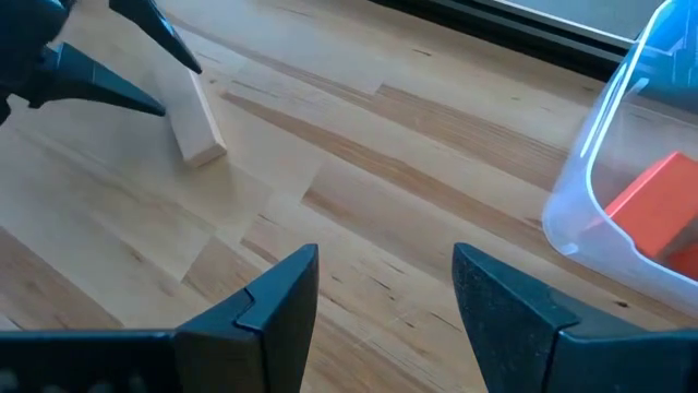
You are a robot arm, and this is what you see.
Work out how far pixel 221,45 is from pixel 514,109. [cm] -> Just about 25.7 cm.
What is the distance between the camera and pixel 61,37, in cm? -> I'd estimate 34.9 cm.
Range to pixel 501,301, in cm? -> Roughly 7.7 cm.
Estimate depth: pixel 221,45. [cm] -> It's 31.9 cm away.
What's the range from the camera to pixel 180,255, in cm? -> Estimated at 25.7 cm.
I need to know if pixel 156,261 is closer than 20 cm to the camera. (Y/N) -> N
